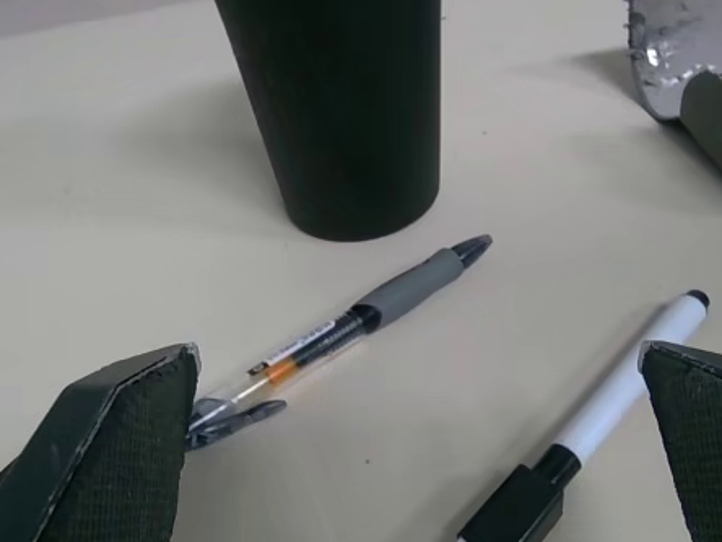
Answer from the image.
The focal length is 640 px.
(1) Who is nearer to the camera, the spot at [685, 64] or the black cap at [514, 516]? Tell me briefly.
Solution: It looks like the black cap at [514, 516] is nearer.
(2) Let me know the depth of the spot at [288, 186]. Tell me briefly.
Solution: 230 millimetres or so.
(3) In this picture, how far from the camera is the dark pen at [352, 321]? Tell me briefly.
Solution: Approximately 193 millimetres.
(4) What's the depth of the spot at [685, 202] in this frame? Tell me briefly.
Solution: I'd say 221 millimetres.
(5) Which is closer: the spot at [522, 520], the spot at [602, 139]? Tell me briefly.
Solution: The closer one is the spot at [522, 520].
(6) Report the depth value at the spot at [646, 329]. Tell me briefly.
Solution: The depth is 181 millimetres.
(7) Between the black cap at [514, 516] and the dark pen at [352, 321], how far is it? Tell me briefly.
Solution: Somewhere around 78 millimetres.
